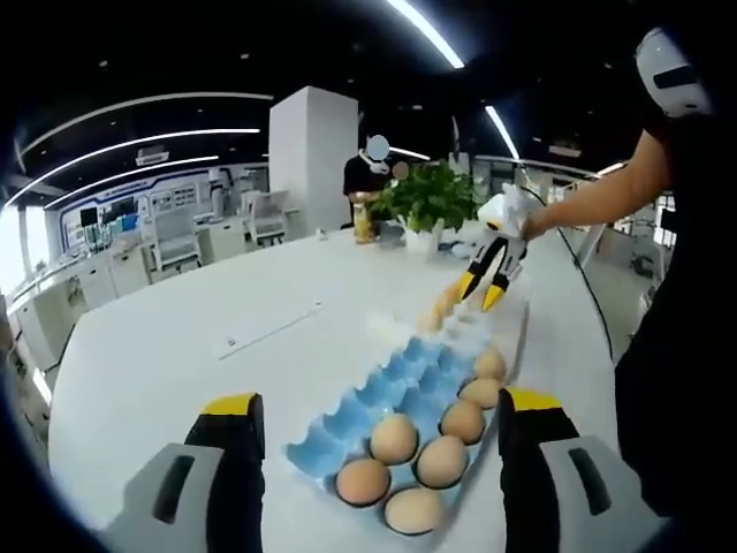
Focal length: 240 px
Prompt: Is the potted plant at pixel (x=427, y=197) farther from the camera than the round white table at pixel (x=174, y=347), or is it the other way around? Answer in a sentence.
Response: Comparing the potted plant at pixel (x=427, y=197) with the round white table at pixel (x=174, y=347), the object at greater depth is the potted plant.

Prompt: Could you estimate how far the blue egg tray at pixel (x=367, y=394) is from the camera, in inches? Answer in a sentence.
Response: From the lens, the blue egg tray at pixel (x=367, y=394) is about 9.7 inches away.

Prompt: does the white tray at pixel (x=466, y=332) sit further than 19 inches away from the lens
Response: no

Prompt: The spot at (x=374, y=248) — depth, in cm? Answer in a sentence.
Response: Seen from the camera, the spot at (x=374, y=248) lies at a depth of 93.6 centimeters.

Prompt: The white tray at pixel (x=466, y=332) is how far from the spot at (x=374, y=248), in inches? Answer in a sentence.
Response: The 3D distance between the spot at (x=374, y=248) and the white tray at pixel (x=466, y=332) comes to 25.2 inches.

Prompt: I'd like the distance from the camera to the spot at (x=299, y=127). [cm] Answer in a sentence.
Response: The spot at (x=299, y=127) lies at roughly 263.2 centimeters from the camera.

